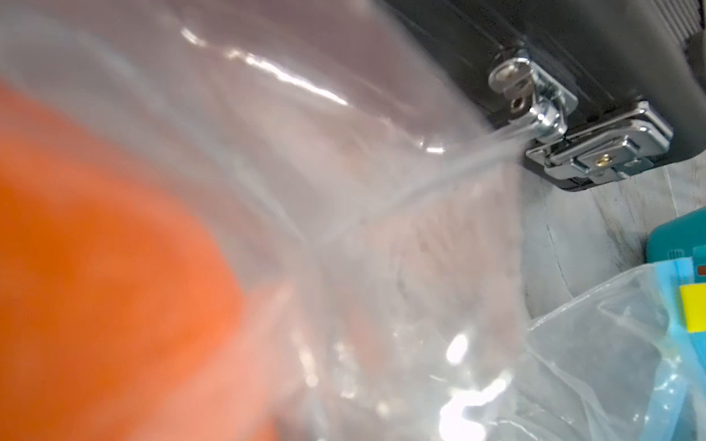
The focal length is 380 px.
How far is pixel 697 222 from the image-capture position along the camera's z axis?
0.782 ft

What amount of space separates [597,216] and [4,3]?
0.248 meters

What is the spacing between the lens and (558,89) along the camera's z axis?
11.2cm

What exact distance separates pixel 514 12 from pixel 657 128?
7.2cm

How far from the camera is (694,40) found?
136 millimetres

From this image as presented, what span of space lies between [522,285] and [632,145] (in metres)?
0.061

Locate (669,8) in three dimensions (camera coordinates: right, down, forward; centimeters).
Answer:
(9.4, -5.7, 12.1)

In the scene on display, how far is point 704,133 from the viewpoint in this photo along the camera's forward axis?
139mm

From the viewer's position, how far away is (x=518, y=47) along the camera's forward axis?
0.332 ft

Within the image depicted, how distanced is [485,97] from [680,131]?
7.3cm

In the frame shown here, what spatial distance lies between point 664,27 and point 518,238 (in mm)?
78

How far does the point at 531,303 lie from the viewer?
0.532 feet

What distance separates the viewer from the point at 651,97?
11.9cm

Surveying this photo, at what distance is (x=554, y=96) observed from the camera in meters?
0.112

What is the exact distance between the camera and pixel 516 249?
163 millimetres

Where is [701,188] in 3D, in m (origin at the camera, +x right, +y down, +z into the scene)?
(0.343, -0.027, 0.378)

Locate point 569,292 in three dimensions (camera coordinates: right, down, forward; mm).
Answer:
(107, 34, 184)
